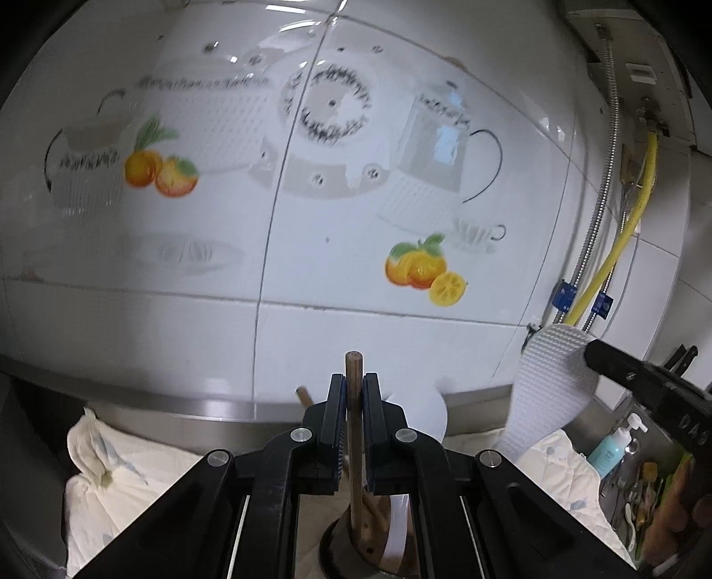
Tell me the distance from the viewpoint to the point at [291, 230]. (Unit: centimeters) 19 centimeters
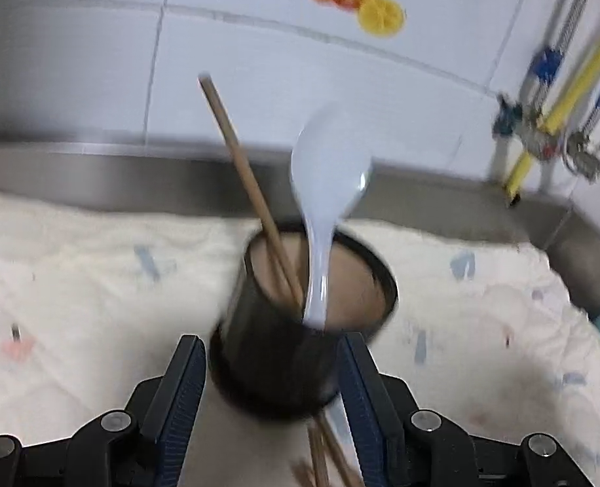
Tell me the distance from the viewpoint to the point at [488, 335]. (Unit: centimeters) 42 centimeters
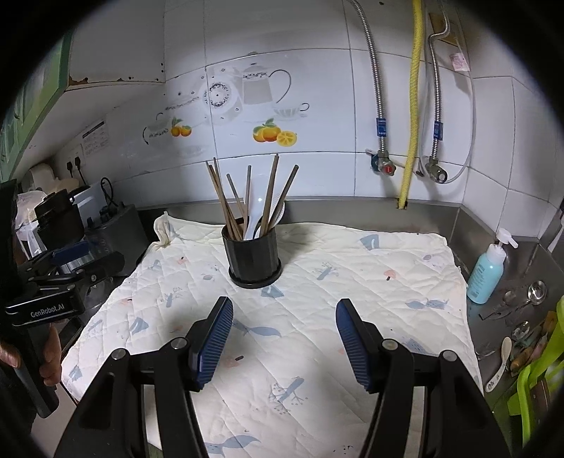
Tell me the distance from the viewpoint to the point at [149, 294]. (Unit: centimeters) 42 centimeters
